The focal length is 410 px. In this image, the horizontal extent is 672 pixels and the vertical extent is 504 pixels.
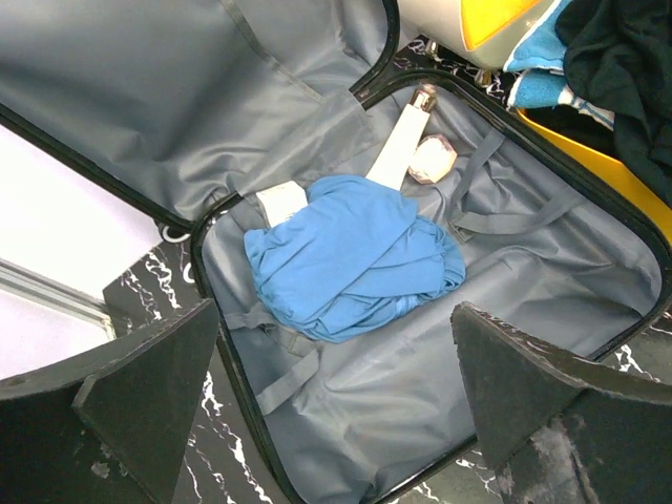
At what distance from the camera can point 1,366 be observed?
49.6 cm

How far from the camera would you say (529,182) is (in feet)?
1.518

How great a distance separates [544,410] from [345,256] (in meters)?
0.408

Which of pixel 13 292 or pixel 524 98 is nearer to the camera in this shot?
pixel 524 98

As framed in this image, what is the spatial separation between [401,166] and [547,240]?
222mm

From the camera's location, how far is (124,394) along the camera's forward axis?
0.085 metres

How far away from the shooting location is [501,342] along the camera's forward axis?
0.105m

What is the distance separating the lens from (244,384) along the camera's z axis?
418mm

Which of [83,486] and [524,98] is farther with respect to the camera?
[524,98]

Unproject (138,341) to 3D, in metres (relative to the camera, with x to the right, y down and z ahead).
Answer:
(-0.048, 0.021, 0.099)

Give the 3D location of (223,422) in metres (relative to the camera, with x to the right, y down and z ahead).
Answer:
(-0.150, 0.218, 0.533)

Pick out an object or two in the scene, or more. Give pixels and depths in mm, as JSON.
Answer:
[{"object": "crumpled blue garment", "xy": [351, 257], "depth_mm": 489}, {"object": "cream bottle", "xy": [403, 143], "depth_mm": 563}, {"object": "orange tray", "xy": [608, 173], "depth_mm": 399}]

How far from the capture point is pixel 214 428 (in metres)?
0.533

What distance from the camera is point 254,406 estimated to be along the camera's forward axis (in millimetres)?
407

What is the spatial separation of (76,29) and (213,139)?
212 millimetres

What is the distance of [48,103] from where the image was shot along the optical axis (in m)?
0.427

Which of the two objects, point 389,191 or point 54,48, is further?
point 389,191

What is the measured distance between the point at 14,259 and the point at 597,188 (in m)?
0.768
